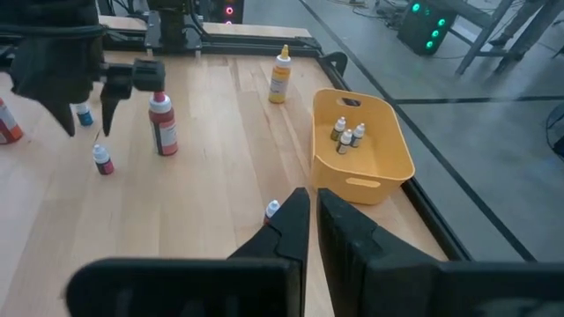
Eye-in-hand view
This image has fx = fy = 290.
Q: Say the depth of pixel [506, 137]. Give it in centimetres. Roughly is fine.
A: 224 cm.
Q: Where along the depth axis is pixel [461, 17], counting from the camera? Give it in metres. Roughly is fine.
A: 3.39 m.
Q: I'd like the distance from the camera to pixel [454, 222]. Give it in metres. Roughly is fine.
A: 1.52 m.
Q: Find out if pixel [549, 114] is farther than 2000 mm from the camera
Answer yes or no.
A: Yes.
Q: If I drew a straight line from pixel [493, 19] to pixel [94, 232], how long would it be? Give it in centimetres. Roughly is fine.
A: 375 cm.
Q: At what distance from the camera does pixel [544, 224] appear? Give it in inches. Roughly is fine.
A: 64 in.
